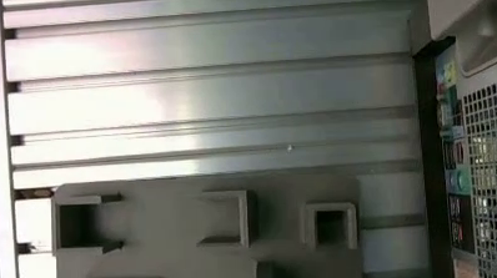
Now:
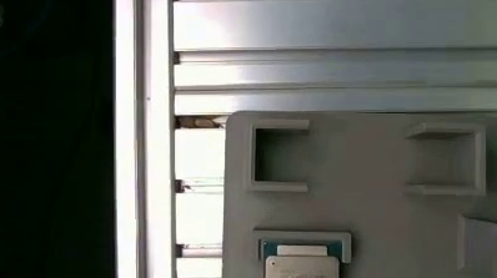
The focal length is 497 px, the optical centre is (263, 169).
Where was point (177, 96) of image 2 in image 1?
[17, 173]
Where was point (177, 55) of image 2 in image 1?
[17, 137]
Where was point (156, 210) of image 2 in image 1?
[4, 271]
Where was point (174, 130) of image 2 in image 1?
[14, 202]
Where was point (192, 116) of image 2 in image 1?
[30, 189]
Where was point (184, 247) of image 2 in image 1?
out of view
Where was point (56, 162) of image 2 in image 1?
hidden
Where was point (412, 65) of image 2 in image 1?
[212, 135]
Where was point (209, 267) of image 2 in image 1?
out of view
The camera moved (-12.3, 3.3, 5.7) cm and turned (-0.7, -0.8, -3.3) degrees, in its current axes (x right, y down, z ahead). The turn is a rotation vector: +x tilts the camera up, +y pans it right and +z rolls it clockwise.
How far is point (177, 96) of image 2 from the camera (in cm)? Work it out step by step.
In image 1: (17, 173)
Lens distortion: small
Corrected for the turn = (17, 173) rotated by (0.7, 0.8, 3.3) degrees = (26, 153)
Disparity in x = 26 - 177 = -151 px
Pixels from centre = 26 - 263 = -237 px
Depth = (focal length * move right - pixels from centre * move ahead) / disparity = (497 * (-12.3) - (-237) * 5.7) / (-151) = (-6113.1 - (-1350.9)) / (-151) = -4762.2 / (-151) = 31.5 cm
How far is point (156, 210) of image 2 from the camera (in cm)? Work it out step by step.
In image 1: (4, 271)
Lens distortion: small
Corrected for the turn = (4, 271) rotated by (0.7, 0.8, 3.3) degrees = (8, 249)
Disparity in x = 8 - 156 = -148 px
Pixels from centre = 8 - 263 = -255 px
Depth = (focal length * move right - pixels from centre * move ahead) / disparity = (497 * (-12.3) - (-255) * 5.7) / (-148) = (-6113.1 - (-1453.5)) / (-148) = -4659.6 / (-148) = 31.5 cm
